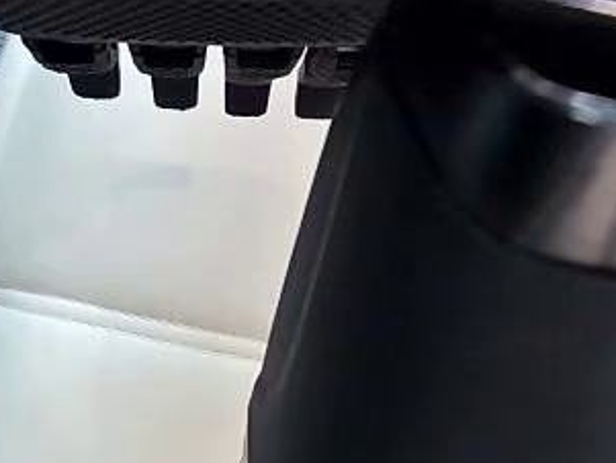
Input: Depth reading at the point at (402, 439) in metres? A rough figure will do. Leave out the unit.
Output: 0.06
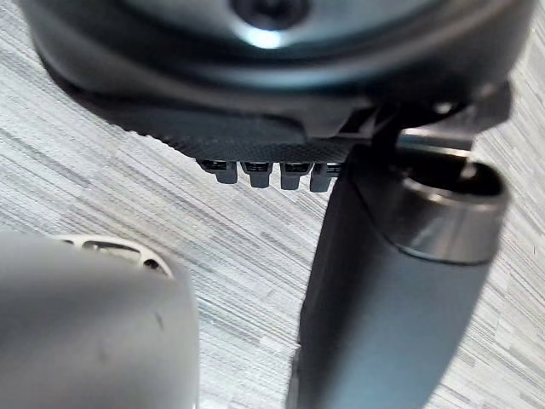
Input: Depth reading at the point at (519, 43) in metres? A rough figure will do. Leave out the unit.
Output: 0.04
